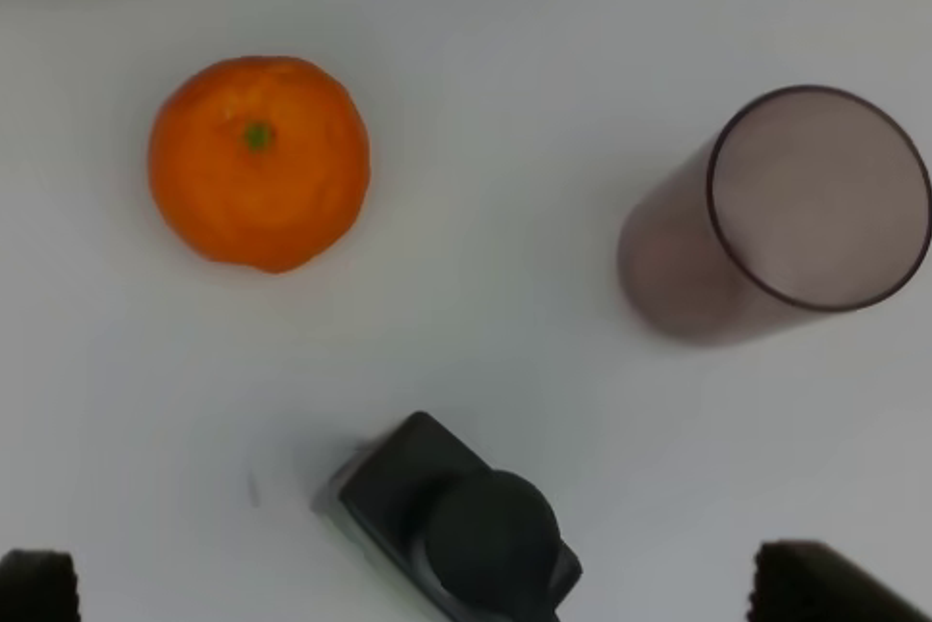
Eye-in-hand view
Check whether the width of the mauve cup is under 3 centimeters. no
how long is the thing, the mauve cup 10.7 centimeters
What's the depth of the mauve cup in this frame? 36.5 centimeters
